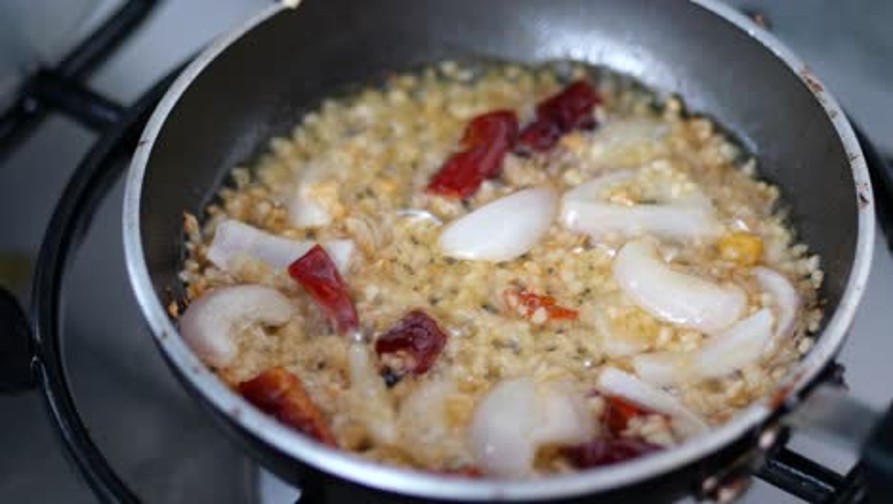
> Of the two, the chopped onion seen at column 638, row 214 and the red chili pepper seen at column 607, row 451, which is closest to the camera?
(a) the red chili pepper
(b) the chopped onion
(a) the red chili pepper
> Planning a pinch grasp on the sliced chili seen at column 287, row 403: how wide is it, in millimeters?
9 millimeters
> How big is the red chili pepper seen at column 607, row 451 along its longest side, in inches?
0.8 inches
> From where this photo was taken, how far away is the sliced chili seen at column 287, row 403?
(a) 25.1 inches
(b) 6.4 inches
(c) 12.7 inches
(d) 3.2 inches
(c) 12.7 inches
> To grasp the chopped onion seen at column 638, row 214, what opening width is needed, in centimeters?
1.5 centimeters
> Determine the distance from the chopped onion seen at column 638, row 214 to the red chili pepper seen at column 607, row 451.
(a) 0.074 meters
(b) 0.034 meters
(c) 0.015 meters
(a) 0.074 meters
